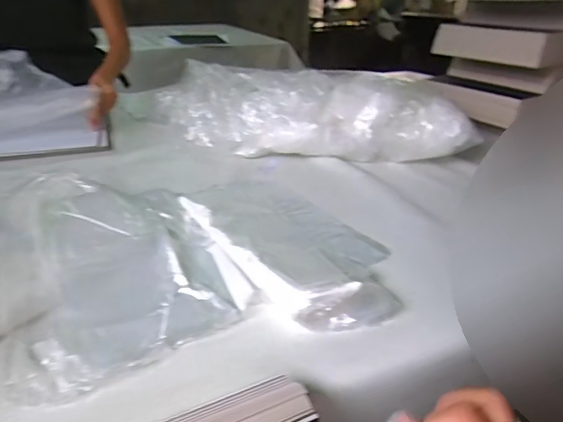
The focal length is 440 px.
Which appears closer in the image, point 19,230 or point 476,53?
point 19,230

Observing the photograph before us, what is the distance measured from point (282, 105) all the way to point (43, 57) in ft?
2.693

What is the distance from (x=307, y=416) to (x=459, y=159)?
70.2 centimetres

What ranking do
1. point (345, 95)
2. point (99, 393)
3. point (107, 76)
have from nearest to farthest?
point (99, 393) → point (345, 95) → point (107, 76)

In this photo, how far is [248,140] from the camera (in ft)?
2.771

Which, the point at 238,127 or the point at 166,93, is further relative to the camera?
the point at 166,93

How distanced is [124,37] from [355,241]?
93.2 cm

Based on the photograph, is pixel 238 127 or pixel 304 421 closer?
pixel 304 421

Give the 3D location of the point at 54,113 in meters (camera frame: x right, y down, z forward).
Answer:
(-0.502, -0.215, 0.942)

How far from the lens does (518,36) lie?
2.738ft

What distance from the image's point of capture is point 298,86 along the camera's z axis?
0.831 metres

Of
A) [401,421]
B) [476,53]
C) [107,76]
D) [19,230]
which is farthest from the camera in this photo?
[107,76]

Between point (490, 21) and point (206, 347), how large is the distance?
3.346ft

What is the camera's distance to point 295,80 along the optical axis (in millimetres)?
832

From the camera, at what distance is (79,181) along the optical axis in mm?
653

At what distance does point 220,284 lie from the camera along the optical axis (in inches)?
19.06

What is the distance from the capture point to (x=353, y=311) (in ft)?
1.442

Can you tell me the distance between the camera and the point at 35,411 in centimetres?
33.9

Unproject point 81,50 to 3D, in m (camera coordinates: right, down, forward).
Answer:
(-0.603, -0.486, 1.292)

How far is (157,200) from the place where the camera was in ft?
2.146

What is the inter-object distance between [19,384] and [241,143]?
1.901ft

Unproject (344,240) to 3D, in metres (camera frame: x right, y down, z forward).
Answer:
(0.083, 0.039, 0.576)

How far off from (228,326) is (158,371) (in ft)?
0.265
